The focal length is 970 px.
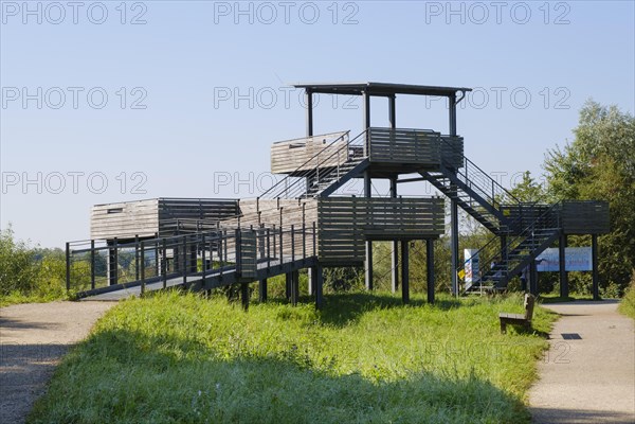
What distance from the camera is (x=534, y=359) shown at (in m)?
17.1

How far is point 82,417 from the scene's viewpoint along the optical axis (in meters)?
10.0

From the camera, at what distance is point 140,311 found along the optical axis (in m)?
16.4

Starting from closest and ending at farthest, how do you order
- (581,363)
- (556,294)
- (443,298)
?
(581,363), (443,298), (556,294)

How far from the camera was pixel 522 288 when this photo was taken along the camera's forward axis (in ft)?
121

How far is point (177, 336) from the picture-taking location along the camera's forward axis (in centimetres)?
1502

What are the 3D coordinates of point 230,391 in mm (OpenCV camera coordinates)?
(-1016, 2087, 11234)

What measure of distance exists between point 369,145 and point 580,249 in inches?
459

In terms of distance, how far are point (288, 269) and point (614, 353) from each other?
11372 millimetres

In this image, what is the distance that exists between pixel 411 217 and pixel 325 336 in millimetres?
10216

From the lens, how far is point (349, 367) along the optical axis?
49.2 ft

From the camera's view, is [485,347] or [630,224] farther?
[630,224]

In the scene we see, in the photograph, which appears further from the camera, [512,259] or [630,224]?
[630,224]

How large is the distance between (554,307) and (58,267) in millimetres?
24955

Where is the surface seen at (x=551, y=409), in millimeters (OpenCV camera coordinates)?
(2993, 2520, 12328)

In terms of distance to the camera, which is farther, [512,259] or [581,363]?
[512,259]

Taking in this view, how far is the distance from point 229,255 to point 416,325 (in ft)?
35.1

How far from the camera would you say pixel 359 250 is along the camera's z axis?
29828mm

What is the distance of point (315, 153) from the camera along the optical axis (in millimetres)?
34750

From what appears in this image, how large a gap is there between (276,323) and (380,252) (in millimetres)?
35323

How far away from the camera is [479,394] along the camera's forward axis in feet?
40.7

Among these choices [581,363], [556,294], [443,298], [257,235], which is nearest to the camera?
[581,363]

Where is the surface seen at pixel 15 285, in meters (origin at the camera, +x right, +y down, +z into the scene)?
(-12.86, 3.13, 41.09)
